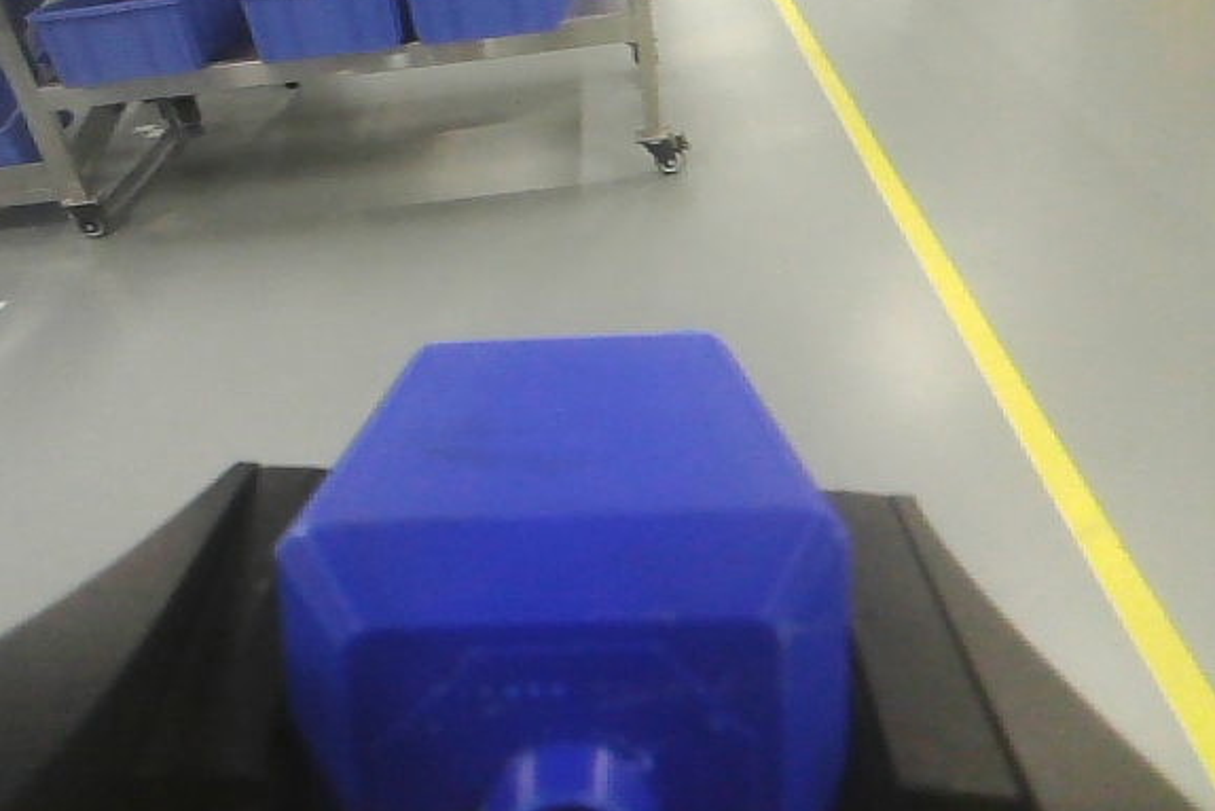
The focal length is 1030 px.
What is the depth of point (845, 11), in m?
3.131
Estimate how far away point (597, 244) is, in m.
2.184
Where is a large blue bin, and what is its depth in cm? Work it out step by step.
Pixel: (566, 574)
Edge pixels: (284, 608), (847, 608)
Size in pixels = 847 − 284 = 563 px
Physical size ≈ 4.3 cm
Depth = focal length × physical size ÷ size in pixels = 1030 × 4.3 ÷ 563 = 7.9 cm
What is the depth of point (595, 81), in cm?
294.3
